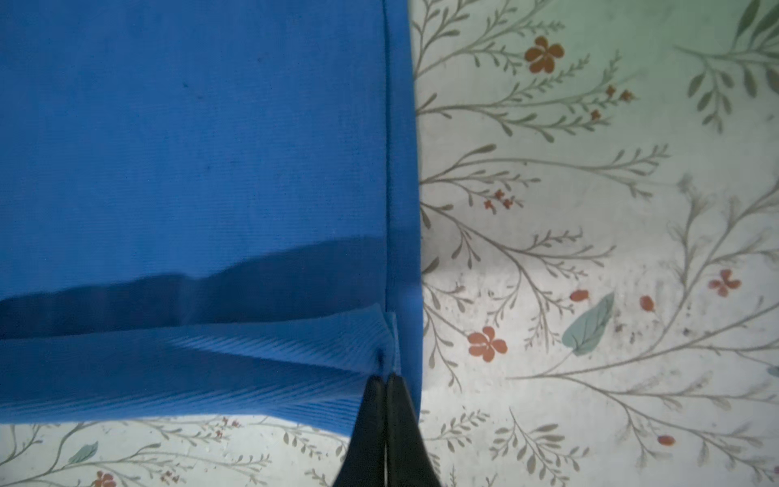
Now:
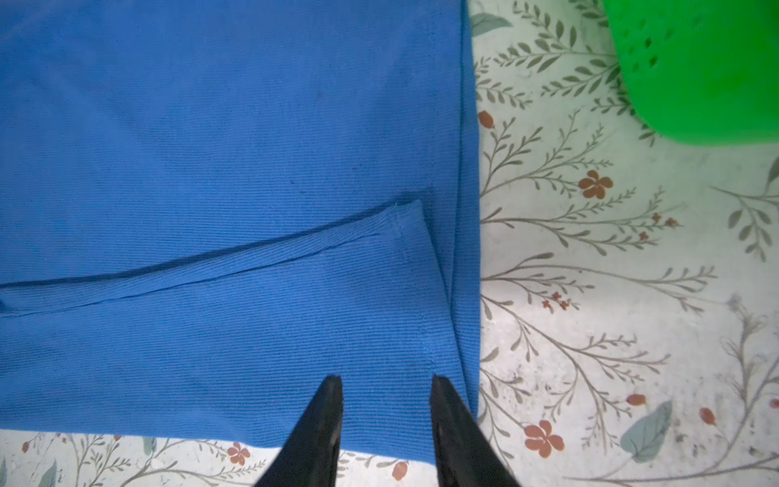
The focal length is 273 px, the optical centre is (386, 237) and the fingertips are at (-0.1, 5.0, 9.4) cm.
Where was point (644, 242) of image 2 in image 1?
[596, 122]
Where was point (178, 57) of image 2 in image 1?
out of view
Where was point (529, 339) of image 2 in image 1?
[470, 244]
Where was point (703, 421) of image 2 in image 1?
[643, 309]
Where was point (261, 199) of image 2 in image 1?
[153, 112]
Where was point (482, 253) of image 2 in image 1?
[418, 152]
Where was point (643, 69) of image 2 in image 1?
out of view
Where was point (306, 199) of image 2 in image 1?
[206, 105]
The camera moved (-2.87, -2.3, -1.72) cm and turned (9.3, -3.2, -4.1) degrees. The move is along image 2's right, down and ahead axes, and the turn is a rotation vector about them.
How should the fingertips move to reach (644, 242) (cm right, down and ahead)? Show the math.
Same point in image 1: (596, 122)
Lens distortion: small, but non-square pixels can throw off triangulation
Depth by eye: about 13.6 cm
Right of the camera = (x - centre x) * depth / focal length = (644 - 386) * 13.6 / 273 = 12.9 cm
Down from the camera = (y - centre y) * depth / focal length = (242 - 237) * 13.6 / 273 = 0.2 cm
From the fingertips = (right, down, depth) - fingertips = (12.9, 0.2, 13.6) - (-0.1, 5.0, 9.4) = (13.0, -4.8, 4.2) cm
Is that point where the fingertips would close? no
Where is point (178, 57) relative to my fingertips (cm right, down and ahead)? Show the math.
Same point in image 1: out of view, so can't triangulate
Depth by eye: about 17.0 cm
Right of the camera: about -13.0 cm
Down from the camera: about -10.5 cm
From the fingertips = (right, down, depth) - fingertips = (-13.0, -10.5, 17.0) - (-0.1, 5.0, 9.4) = (-12.9, -15.5, 7.6) cm
Is that point where the fingertips would close? no
